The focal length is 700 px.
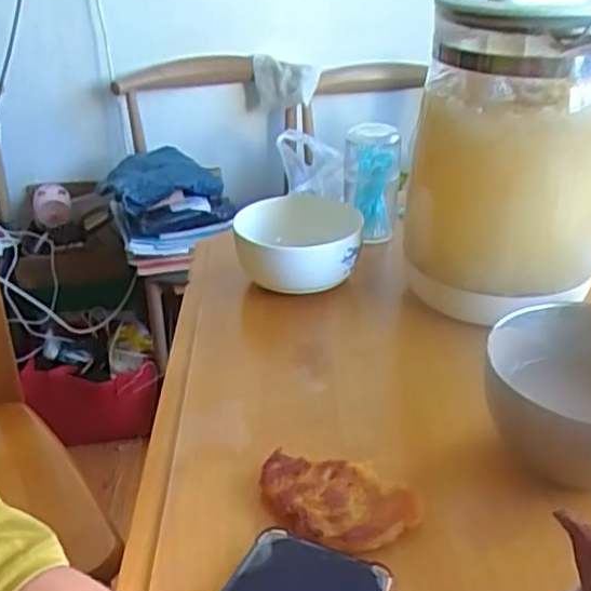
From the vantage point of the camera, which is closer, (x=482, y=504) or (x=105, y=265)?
(x=482, y=504)

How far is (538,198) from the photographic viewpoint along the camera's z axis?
0.49m

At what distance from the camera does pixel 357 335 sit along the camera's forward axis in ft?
1.73

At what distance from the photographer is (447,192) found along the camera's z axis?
0.54m

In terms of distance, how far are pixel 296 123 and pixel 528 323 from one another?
1.17 metres

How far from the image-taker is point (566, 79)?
0.45 metres

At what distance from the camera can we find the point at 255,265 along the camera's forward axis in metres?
0.57

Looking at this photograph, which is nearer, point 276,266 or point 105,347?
point 276,266

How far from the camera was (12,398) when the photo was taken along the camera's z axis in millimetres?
1027

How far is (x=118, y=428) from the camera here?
1550 millimetres

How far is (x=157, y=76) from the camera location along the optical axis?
1.49 metres

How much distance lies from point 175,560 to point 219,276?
0.32 meters

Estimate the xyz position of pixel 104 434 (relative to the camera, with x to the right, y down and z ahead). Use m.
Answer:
(-0.431, 0.314, 1.563)

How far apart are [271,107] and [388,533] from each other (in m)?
1.41

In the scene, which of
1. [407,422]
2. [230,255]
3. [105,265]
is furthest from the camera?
[105,265]

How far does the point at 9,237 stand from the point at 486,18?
1.31m

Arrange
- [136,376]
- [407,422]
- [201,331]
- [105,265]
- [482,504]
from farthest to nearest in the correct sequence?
[105,265], [136,376], [201,331], [407,422], [482,504]

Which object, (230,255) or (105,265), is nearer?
(230,255)

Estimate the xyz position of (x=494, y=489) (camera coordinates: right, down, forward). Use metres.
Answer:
(0.111, 0.109, 0.385)

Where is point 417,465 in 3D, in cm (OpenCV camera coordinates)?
(7.2, 10.0, 40.9)

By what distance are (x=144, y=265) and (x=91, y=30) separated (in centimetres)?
66.0

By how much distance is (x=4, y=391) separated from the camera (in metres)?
1.02

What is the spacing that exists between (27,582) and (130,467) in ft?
4.34
